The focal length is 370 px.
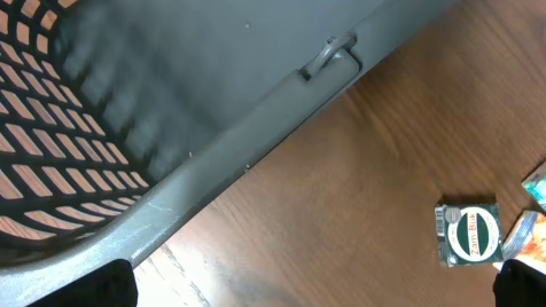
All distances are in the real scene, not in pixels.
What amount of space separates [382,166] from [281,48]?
16.8 cm

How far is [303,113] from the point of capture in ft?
0.41

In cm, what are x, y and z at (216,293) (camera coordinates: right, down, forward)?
(-5.7, 14.3, 38.8)

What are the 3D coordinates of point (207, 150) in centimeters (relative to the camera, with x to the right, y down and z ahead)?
(-2.1, -0.1, 12.5)

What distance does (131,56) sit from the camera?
15.46 inches

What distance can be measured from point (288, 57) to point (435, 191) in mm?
217

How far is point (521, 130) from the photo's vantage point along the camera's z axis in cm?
40.6

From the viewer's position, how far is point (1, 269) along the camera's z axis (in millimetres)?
124

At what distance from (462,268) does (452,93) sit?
198 millimetres

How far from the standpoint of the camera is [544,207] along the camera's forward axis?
1.234 ft

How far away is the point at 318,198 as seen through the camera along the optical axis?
15.72 inches

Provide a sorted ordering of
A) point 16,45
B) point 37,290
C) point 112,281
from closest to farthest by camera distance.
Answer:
point 112,281
point 37,290
point 16,45

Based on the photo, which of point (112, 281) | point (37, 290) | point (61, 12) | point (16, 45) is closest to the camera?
point (112, 281)

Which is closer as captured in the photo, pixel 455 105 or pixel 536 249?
pixel 536 249

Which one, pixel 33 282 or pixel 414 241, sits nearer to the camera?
pixel 33 282

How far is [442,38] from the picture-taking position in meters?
0.42

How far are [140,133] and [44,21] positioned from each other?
137 millimetres

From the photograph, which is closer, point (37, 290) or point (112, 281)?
point (112, 281)

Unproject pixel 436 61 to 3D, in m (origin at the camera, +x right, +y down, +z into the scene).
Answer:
(0.193, -0.109, 0.420)

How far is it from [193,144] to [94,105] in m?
0.10

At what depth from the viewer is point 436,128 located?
40.8 centimetres

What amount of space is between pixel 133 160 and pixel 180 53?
0.387 ft

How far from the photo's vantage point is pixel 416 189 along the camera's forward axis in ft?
1.31
